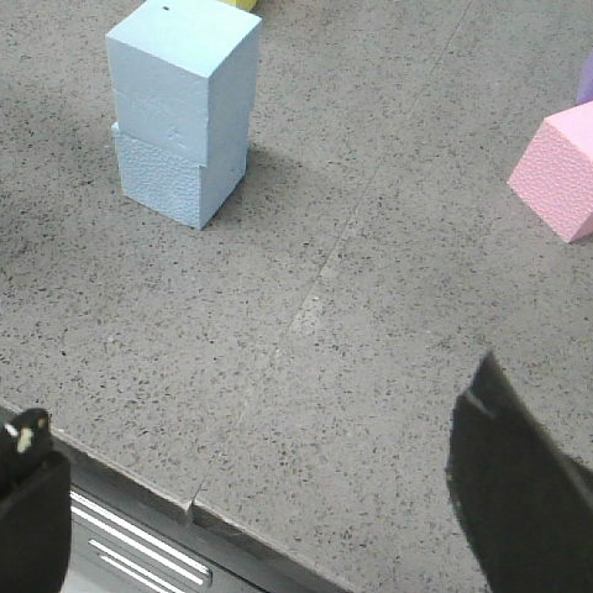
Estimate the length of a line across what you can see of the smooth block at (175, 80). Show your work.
Physical size: about 8.0 cm
Endpoints: (111, 76), (254, 85)
Size in the image = sqrt((254 - 111)^2 + (85 - 76)^2) = 143 px
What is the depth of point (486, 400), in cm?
10.9
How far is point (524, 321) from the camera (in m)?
0.366
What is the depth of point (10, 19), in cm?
50.3
